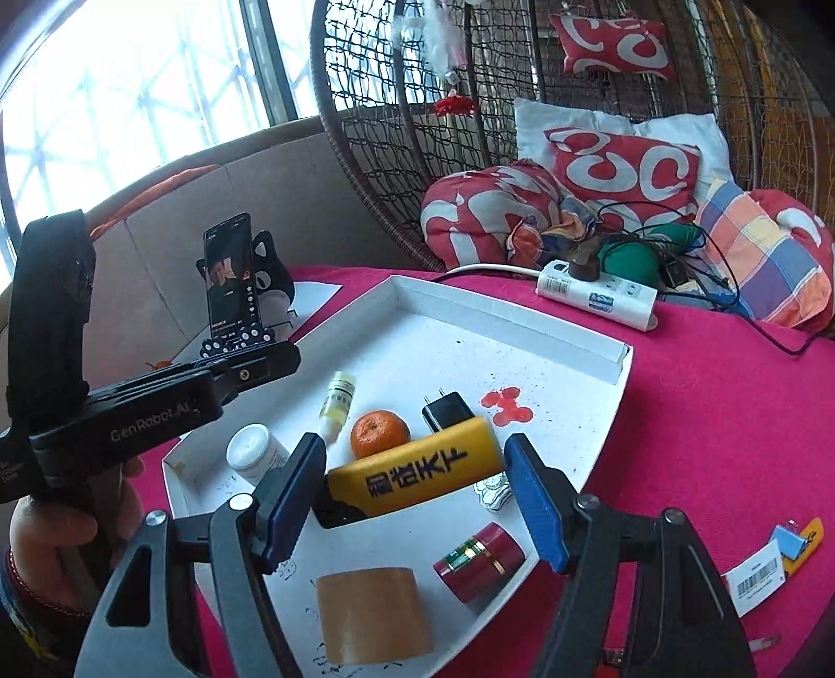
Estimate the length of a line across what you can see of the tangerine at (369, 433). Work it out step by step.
Actual size ≈ 3.9 cm
Opposite edges: (349, 440), (404, 422)
Size in pixels = √((404 − 349)² + (440 − 422)²) = 58 px
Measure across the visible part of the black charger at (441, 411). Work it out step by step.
Actual size ≈ 3.0 cm
Opposite edges: (425, 420), (464, 401)
Size in pixels = √((464 − 425)² + (420 − 401)²) = 43 px
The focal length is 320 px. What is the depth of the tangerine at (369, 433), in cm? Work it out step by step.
Distance = focal length × actual size / size in pixels = 320 × 3.9 / 58 = 21.5 cm
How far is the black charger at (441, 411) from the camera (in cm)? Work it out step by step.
Distance = focal length × actual size / size in pixels = 320 × 3.0 / 43 = 22.3 cm
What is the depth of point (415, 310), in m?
0.346
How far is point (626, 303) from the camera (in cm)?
24.9
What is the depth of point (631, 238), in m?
0.381
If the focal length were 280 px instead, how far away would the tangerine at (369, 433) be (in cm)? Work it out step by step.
Distance = focal length × actual size / size in pixels = 280 × 3.9 / 58 = 18.8 cm
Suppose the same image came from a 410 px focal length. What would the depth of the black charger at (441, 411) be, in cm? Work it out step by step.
Distance = focal length × actual size / size in pixels = 410 × 3.0 / 43 = 28.6 cm
